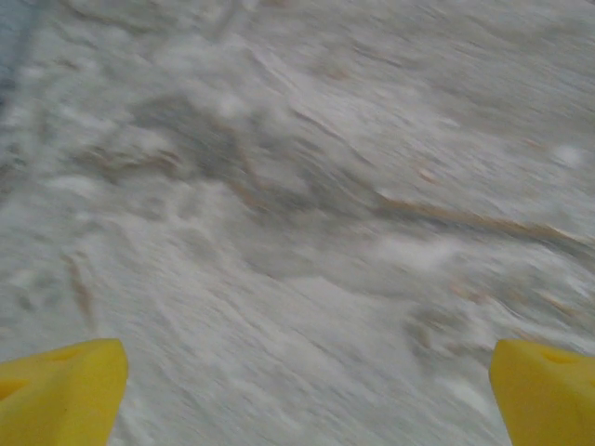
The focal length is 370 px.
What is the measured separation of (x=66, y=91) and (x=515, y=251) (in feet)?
0.981

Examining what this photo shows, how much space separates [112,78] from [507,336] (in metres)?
0.280

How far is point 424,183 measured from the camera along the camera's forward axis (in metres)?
0.178

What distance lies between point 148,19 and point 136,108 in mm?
70

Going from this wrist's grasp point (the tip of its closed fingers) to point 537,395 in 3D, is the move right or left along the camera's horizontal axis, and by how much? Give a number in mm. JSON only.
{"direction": "right", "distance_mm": 48}

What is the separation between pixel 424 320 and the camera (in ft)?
0.537

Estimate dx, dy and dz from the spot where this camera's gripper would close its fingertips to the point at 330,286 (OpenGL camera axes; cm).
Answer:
(1.2, 0.4, -8.5)

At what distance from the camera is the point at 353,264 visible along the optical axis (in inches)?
6.99

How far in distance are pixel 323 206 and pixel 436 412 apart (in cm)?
10.6

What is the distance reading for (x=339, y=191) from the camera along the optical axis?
18.8cm

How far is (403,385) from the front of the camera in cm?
15.9

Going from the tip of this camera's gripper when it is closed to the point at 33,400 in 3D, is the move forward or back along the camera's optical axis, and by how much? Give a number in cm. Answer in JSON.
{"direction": "back", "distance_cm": 2.8}

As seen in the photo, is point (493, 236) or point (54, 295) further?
point (54, 295)

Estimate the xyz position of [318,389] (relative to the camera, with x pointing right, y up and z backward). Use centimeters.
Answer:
(0.8, -7.7, -16.8)

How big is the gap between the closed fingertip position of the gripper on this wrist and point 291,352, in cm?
8.6

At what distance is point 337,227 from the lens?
0.184m

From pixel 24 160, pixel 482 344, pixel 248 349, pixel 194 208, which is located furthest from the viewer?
pixel 24 160

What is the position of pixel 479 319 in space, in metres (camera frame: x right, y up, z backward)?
(0.077, -0.042, -0.158)

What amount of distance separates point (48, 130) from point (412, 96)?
242 millimetres

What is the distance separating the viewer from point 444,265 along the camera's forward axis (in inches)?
6.57

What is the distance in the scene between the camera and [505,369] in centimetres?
8.7

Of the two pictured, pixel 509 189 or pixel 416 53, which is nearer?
pixel 509 189

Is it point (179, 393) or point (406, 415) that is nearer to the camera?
point (406, 415)

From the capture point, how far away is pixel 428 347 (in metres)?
0.160

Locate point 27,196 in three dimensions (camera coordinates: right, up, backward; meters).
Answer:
(-0.184, 0.018, -0.242)

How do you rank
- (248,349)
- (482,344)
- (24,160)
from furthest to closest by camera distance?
(24,160) > (248,349) > (482,344)

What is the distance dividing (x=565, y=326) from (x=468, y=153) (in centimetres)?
8.6
